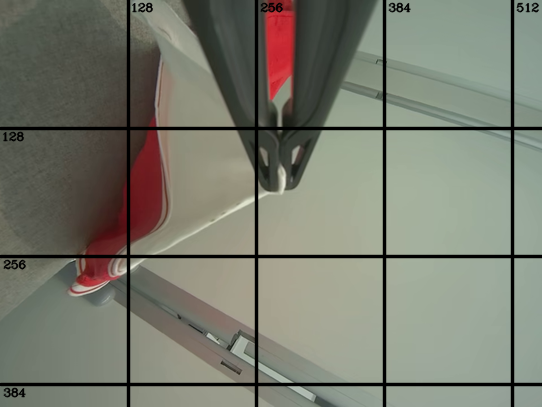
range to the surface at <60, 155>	0.20 m
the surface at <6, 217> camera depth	0.19 m
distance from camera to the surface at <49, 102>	0.18 m
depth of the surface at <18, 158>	0.18 m
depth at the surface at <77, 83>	0.19 m
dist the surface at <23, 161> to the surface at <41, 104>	0.04 m
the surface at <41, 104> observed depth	0.18 m
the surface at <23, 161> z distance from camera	0.18 m
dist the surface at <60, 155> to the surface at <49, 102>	0.04 m
